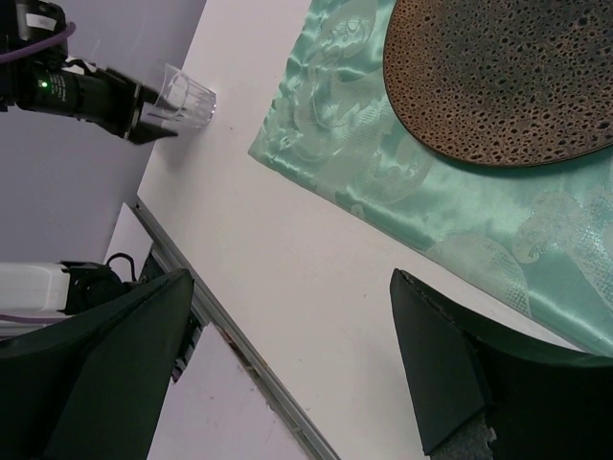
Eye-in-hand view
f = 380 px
In this image, the brown speckled plate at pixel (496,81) sits on the gripper's right.
The lateral correction needed for the placemat at pixel (524,234) is to the right.
Along the tool axis, the placemat at pixel (524,234) sits beyond the tool tip by eighty-one millimetres.
